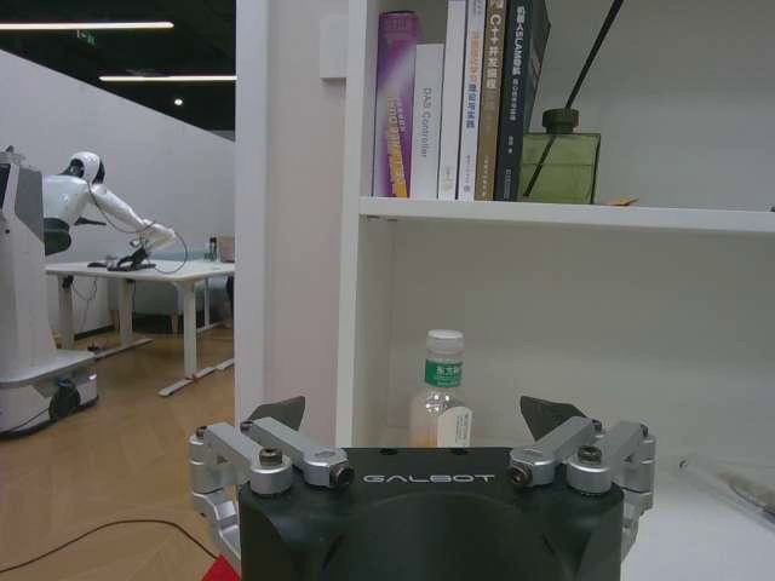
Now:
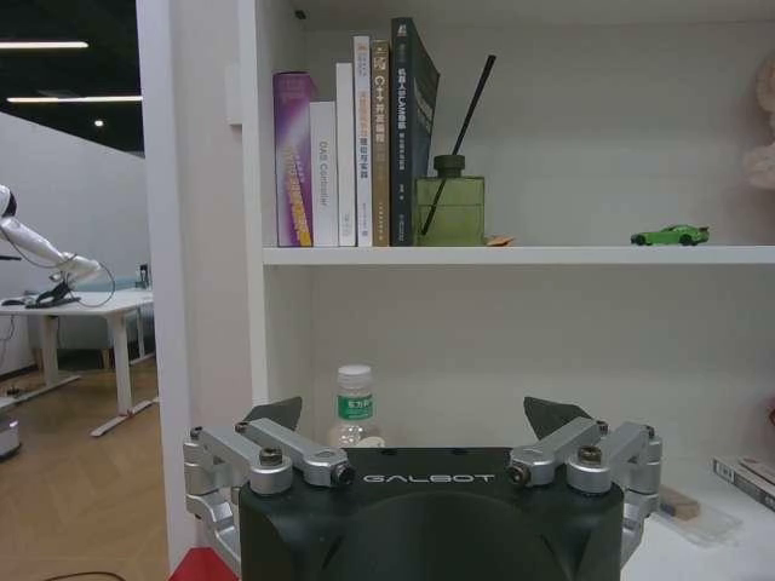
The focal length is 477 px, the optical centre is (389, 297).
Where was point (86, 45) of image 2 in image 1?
[172, 25]
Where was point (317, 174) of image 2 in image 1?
[419, 123]
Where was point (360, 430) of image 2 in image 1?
[446, 398]
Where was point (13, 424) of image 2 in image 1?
[92, 377]
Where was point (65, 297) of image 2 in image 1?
[143, 262]
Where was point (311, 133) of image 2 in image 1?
[416, 78]
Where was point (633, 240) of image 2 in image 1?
[770, 210]
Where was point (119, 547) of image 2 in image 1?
[181, 501]
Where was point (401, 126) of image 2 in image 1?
[515, 71]
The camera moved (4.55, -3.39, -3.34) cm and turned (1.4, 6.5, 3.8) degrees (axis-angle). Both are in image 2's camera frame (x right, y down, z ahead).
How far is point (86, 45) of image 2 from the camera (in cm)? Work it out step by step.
Match in image 1: (172, 25)
Lens distortion: small
With the camera's turn undone = (172, 25) rotated by (-1.4, -6.5, -3.8) degrees = (88, 41)
Disparity in y = 41 − 45 = -4 px, too small to triangulate
Estimated depth ≈ 544.3 cm
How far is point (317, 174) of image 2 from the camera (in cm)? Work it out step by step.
Match in image 1: (419, 123)
Lens distortion: small
With the camera's turn undone = (419, 123) rotated by (-1.4, -6.5, -3.8) degrees = (354, 136)
Disparity in y = 136 − 174 = -38 px
Pixels from centre = 136 − 297 = -161 px
Depth = (focal length × move down − pixels from centre × move ahead) ÷ disparity = (477 × (-3.39) − (-161) × (-3.34)) ÷ (-38) = (-1617.03 − 537.74) ÷ (-38) = -2154.77 ÷ (-38) = 56.7 cm
